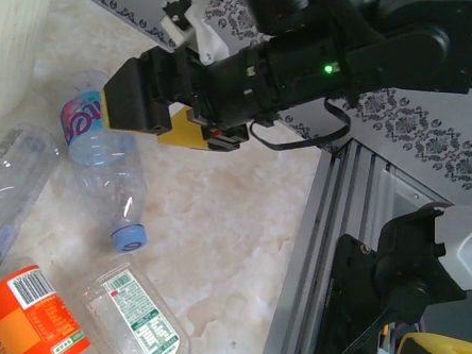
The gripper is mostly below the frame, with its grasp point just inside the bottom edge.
Is the red-orange label at pixel (28, 327) beyond where the jaws end up after a 2 inches advance along their pointing direction? Yes or no?
=> yes
lateral offset of the red-orange label at pixel (28, 327) from the gripper fingers, in inches?
=> 4.4 inches to the left, more or less.
